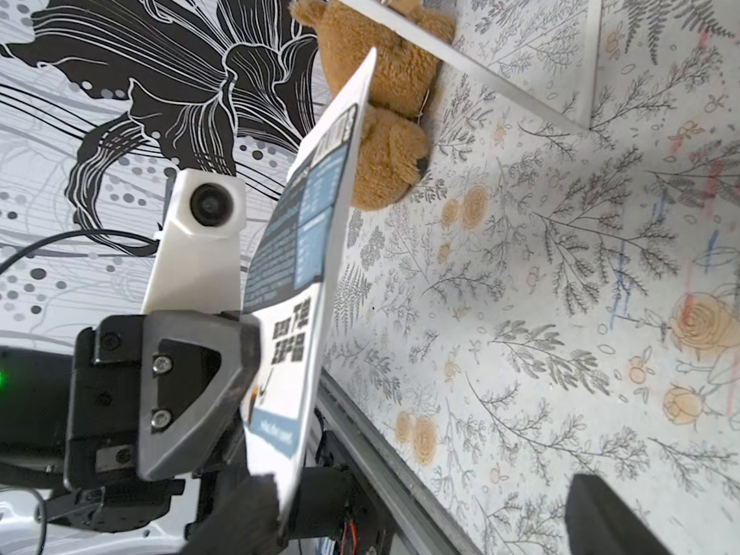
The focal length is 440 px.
From where this photo was taken, how far away is the spot at pixel <676, 314>? about 210 millimetres
Depth to the spot at pixel <603, 336>, please. about 247 millimetres
I need the actual distance from the spot at pixel <676, 314> to the spot at pixel <55, 294>, not the on-screen one. about 740 millimetres
